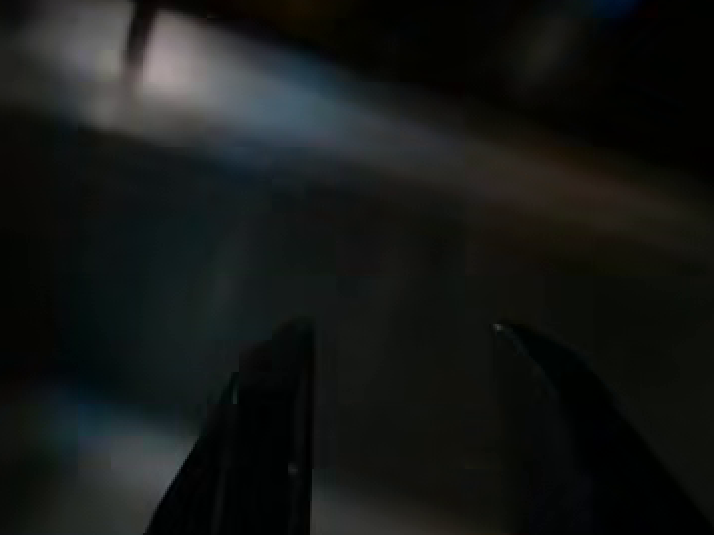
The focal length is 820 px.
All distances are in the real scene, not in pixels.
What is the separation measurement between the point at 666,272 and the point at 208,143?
7.02 inches

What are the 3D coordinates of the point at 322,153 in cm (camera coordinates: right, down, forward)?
(-1.3, -4.3, 30.6)

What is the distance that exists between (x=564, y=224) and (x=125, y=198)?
0.171m

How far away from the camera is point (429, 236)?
0.316 m

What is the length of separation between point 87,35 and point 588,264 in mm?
208

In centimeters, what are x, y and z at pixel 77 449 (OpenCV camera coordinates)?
(-12.7, 8.2, 37.0)

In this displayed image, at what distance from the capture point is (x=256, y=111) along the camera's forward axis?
30.1cm

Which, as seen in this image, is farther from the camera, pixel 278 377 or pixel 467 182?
pixel 467 182

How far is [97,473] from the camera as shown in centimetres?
36.9

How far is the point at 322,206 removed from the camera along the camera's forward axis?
316 millimetres

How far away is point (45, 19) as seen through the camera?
0.300 meters

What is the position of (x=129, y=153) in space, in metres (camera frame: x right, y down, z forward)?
(-0.088, -0.044, 0.312)

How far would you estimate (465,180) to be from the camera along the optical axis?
0.304m

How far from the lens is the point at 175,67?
0.301 m

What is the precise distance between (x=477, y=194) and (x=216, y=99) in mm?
104

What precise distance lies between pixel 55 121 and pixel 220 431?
25.9 centimetres

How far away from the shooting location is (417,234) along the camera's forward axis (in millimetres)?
316

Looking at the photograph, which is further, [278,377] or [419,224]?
[419,224]

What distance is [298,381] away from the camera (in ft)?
0.287
